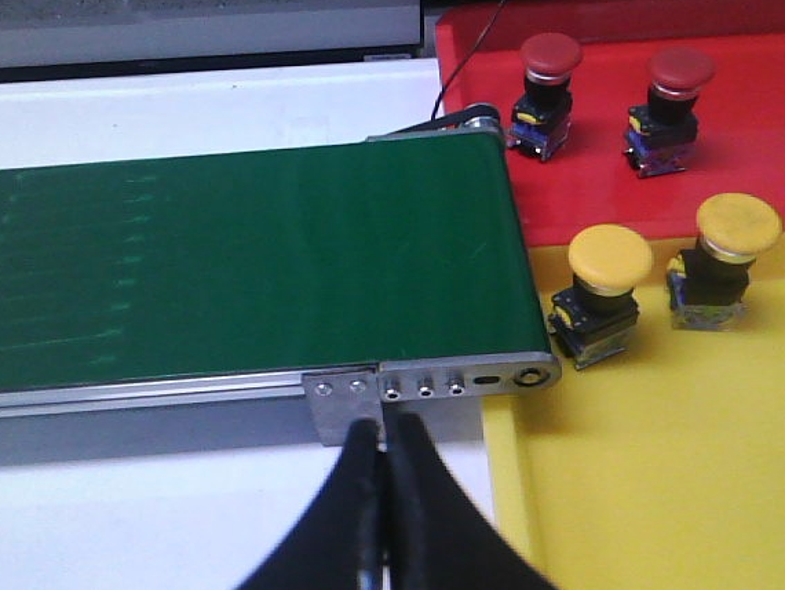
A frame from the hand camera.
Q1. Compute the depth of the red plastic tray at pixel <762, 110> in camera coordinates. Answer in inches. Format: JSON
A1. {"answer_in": 19}

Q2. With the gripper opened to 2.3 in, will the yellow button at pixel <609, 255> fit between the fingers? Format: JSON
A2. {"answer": true}

